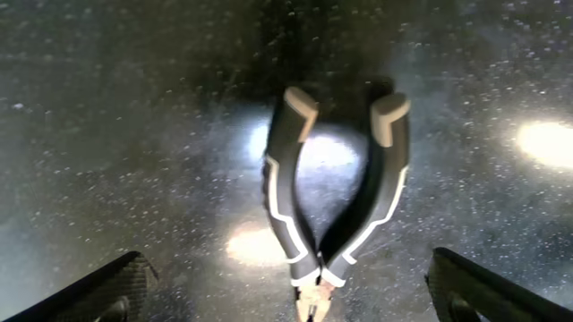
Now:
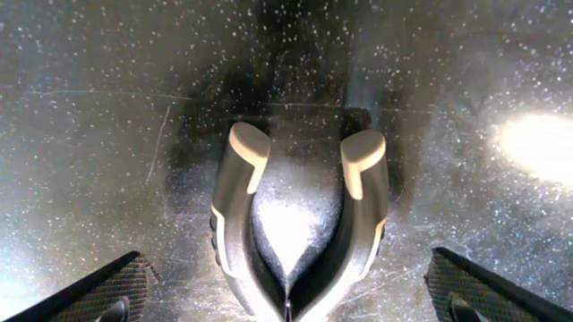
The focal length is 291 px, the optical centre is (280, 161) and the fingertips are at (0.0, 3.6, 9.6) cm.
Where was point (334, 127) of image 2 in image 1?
[364, 92]
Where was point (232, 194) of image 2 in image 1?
[287, 142]
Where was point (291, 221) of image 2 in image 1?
[324, 176]
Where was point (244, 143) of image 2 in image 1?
[299, 100]
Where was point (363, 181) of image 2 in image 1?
[393, 130]
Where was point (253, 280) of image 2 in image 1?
[295, 224]
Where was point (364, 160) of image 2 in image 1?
[394, 113]
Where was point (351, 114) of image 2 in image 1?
[379, 81]
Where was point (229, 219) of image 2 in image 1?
[282, 165]
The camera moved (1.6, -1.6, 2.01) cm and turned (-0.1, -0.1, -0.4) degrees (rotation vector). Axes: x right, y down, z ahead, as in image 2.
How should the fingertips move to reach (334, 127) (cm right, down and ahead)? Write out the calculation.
Match in image 1: (364, 92)
Lens distortion: small
With the camera's turn undone = (364, 92) rotated by (0.1, 0.1, 0.4) degrees = (365, 92)
Disparity in y = 92 - 127 = -35 px
Pixels from centre = 92 - 161 = -69 px
Depth = (focal length × move down - pixels from centre × move ahead) / disparity = (291 × (-1.6) - (-69) × 2.01) / (-35) = (-465.6 - (-138.69)) / (-35) = -326.91 / (-35) = 9.3 cm
Right of the camera = (x - centre x) × depth / focal length = (334 - 280) × 9.3 / 291 = 1.7 cm
Down from the camera = (y - centre y) × depth / focal length = (127 - 161) × 9.3 / 291 = -1.1 cm
From the fingertips = (right, down, depth) - fingertips = (1.7, -1.1, 9.3) - (0.0, 3.6, 9.6) = (1.7, -4.7, -0.3) cm
Is that point where the fingertips would close? no
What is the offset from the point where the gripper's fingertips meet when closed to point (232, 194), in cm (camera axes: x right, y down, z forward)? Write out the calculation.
Match in image 1: (287, 142)
Lens distortion: small
With the camera's turn undone = (287, 142) rotated by (0.1, 0.1, 0.4) degrees = (288, 142)
Disparity in x = 288 - 232 = 56 px
Pixels from centre = 288 - 280 = 8 px
Depth = (focal length × move right - pixels from centre × move ahead) / disparity = (291 × 1.6 - 8 × 2.01) / 56 = (465.6 - 16.08) / 56 = 449.52 / 56 = 8.0 cm
Right of the camera = (x - centre x) × depth / focal length = (232 - 280) × 8.0 / 291 = -1.3 cm
Down from the camera = (y - centre y) × depth / focal length = (194 - 161) × 8.0 / 291 = 0.9 cm
From the fingertips = (right, down, depth) - fingertips = (-1.3, 0.9, 8.0) - (0.0, 3.6, 9.6) = (-1.3, -2.7, -1.6) cm
Is that point where the fingertips would close? no
